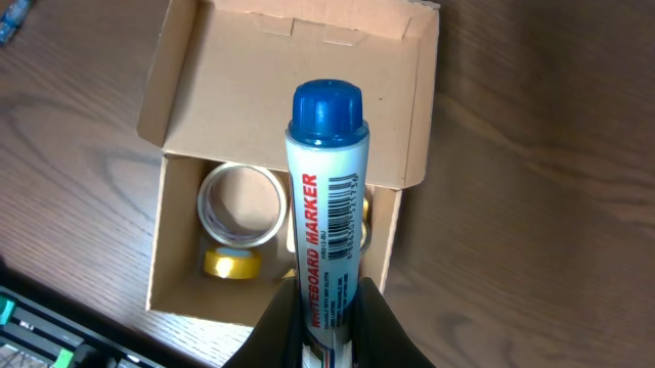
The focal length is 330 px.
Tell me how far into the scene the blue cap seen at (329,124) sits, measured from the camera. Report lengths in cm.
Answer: 5.6cm
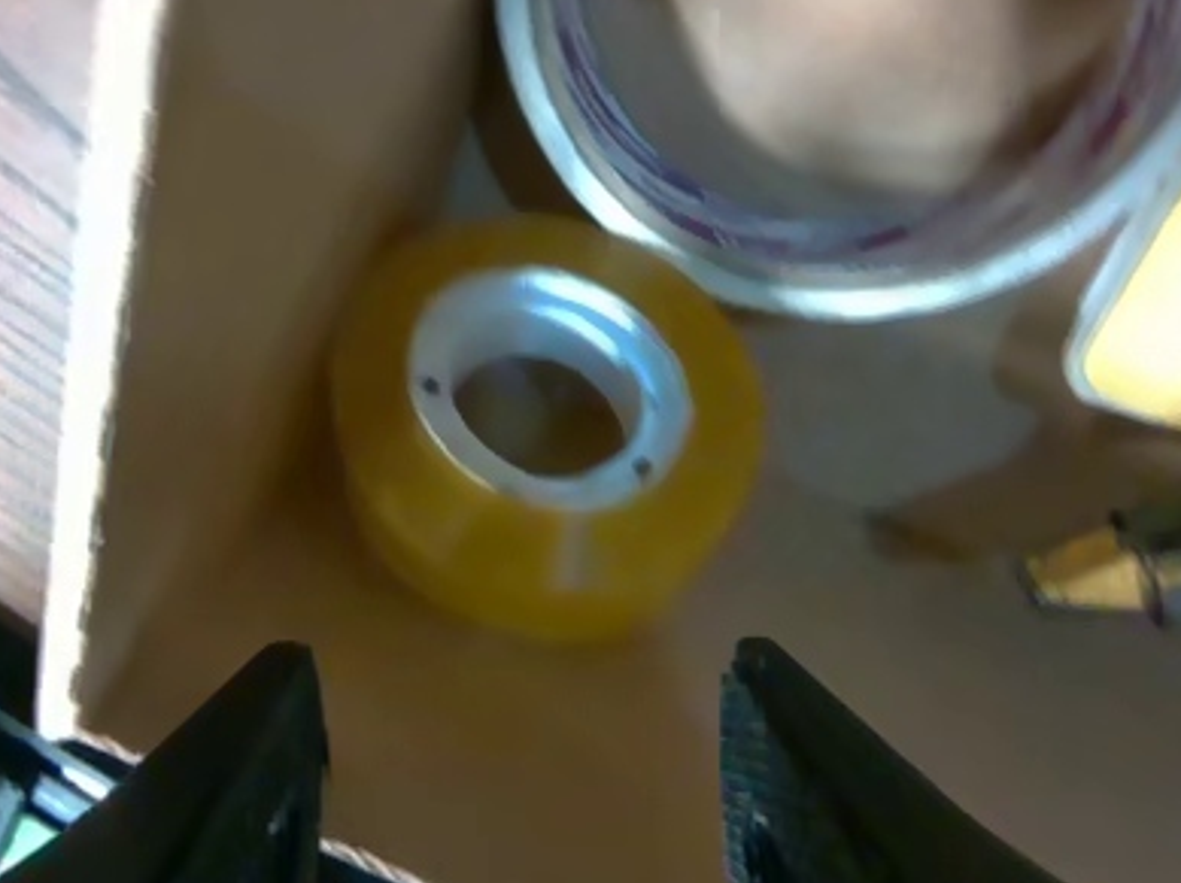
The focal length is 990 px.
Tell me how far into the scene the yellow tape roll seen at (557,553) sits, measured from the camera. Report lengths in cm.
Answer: 11.8cm
